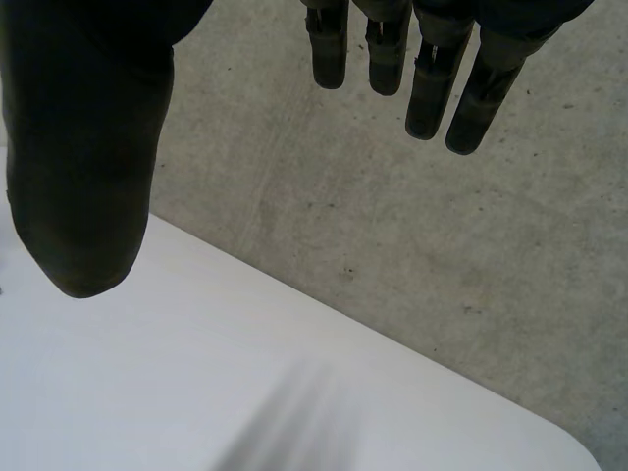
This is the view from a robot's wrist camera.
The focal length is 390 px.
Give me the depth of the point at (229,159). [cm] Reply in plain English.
Along the camera's viewing axis, the point at (229,159) is 71.9 centimetres out.
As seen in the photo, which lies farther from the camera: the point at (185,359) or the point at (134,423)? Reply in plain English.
Depth comparison of the point at (185,359) and the point at (134,423): the farther is the point at (185,359).
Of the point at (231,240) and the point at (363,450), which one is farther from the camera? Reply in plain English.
Given the point at (363,450) and the point at (231,240), the farther one from the lens is the point at (231,240).
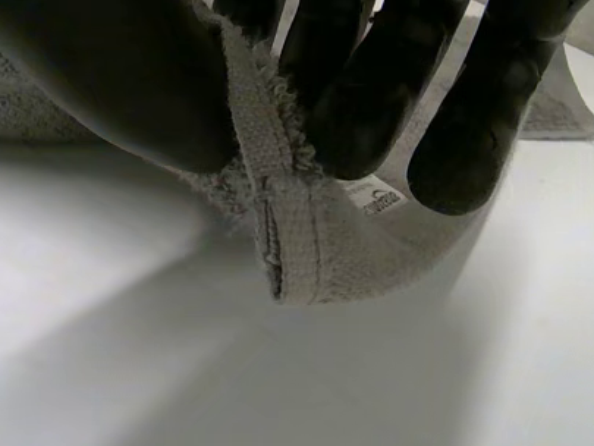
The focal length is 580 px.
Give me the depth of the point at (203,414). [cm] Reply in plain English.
Along the camera's viewing axis, the point at (203,414) is 12.3 centimetres out.
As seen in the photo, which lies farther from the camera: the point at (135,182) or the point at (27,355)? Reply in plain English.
Depth comparison of the point at (135,182) and the point at (27,355): the farther is the point at (135,182).
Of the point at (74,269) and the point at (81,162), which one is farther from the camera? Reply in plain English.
Given the point at (81,162) and the point at (74,269), the farther one from the lens is the point at (81,162).
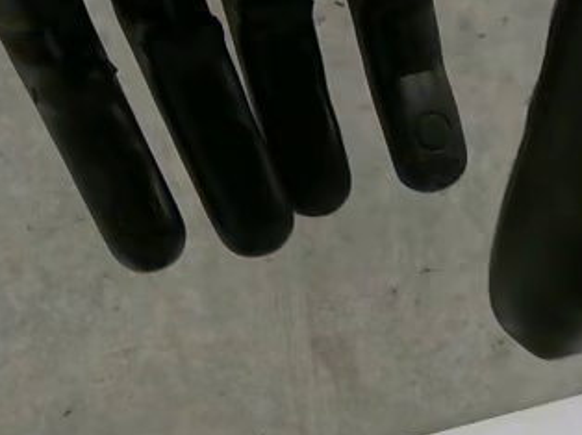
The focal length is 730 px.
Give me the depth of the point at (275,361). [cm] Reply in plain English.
Along the camera's viewing axis, the point at (275,361) is 67.4 centimetres out.
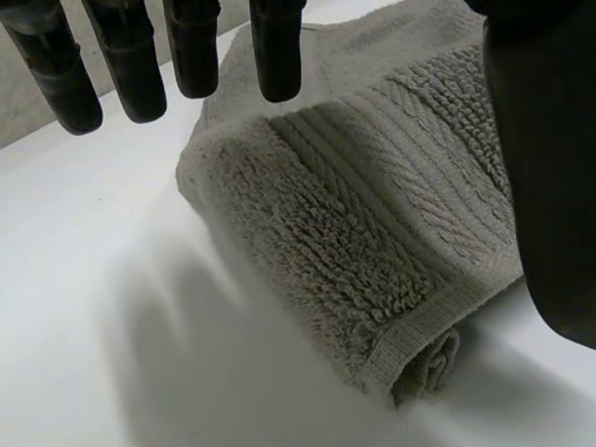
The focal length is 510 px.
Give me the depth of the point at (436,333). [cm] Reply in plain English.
Along the camera's viewing axis, the point at (436,333) is 9.9 centimetres out.
